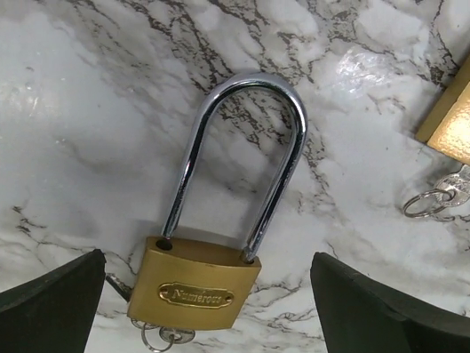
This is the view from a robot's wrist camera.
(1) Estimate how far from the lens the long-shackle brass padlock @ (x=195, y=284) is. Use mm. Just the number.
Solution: 164
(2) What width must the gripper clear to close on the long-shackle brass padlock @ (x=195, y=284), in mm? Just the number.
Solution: 46
